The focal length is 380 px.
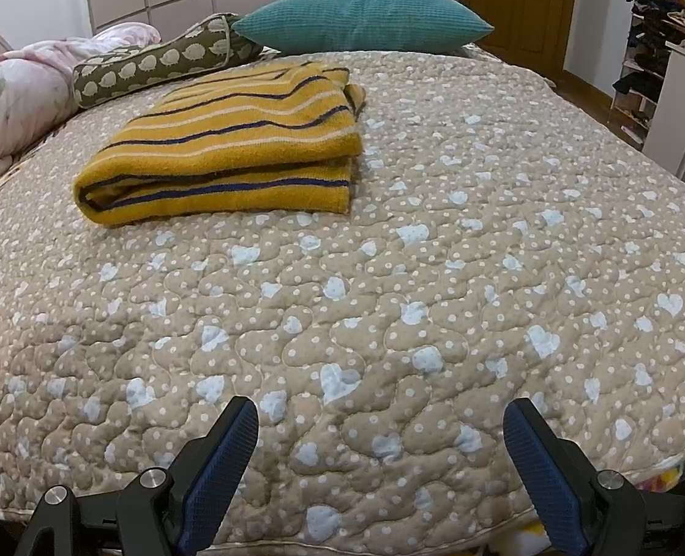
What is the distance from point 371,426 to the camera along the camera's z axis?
5.48 inches

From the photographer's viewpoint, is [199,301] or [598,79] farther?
[598,79]

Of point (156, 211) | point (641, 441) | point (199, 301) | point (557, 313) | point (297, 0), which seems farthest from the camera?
point (297, 0)

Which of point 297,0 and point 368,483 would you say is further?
point 297,0

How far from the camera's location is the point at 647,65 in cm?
129.1

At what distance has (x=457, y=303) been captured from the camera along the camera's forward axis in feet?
0.57

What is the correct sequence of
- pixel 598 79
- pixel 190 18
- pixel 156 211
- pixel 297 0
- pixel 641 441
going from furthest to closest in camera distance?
1. pixel 598 79
2. pixel 190 18
3. pixel 297 0
4. pixel 156 211
5. pixel 641 441

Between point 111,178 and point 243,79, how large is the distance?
152 mm

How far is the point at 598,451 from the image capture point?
0.385 ft

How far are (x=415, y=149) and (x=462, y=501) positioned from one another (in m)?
0.26

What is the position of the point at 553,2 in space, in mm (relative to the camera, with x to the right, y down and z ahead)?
(1584, -2257, 2043)

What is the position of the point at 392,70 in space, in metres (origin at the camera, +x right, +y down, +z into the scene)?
(0.063, -0.297, 0.474)

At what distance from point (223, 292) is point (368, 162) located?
15.4 centimetres

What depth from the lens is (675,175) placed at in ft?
3.64

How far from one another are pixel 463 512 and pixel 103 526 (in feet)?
0.40

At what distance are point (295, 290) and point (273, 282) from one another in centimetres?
1.4

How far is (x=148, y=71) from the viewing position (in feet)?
1.90

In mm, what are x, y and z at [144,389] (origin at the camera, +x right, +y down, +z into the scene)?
(-95, 50, 154)

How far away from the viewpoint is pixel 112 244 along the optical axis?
23.3 centimetres

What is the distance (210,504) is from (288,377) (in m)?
0.09

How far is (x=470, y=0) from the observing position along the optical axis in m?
2.13

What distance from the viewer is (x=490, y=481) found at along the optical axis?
0.12 meters

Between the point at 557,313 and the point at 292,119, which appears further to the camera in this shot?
the point at 292,119
